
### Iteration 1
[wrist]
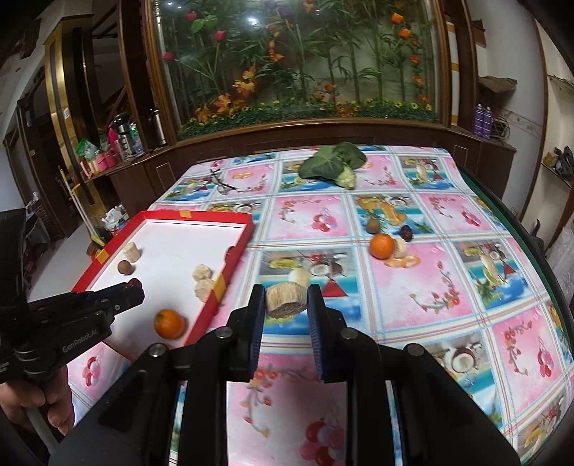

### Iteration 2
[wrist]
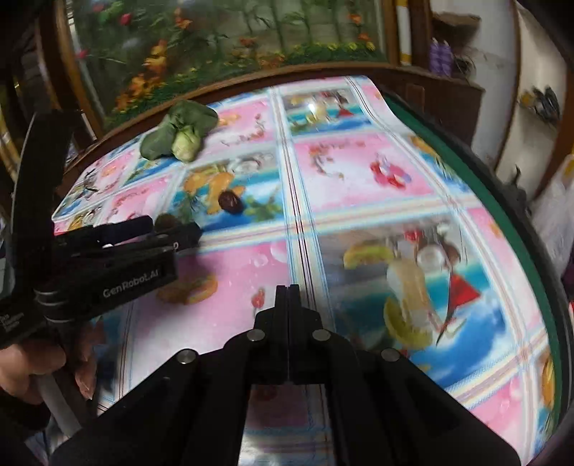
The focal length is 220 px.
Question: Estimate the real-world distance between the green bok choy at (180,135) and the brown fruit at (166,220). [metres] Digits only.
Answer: 0.150

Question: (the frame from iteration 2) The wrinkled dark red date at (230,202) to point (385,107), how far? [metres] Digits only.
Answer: 0.288

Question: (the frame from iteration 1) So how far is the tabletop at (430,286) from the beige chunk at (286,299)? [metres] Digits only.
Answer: 0.193

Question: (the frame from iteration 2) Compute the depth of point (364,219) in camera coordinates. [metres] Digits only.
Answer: 0.155

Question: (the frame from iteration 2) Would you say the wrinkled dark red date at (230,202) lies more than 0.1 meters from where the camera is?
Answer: Yes

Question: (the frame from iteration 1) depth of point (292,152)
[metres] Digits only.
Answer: 0.520

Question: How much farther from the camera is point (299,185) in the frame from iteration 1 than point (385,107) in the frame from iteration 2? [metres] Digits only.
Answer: 0.154

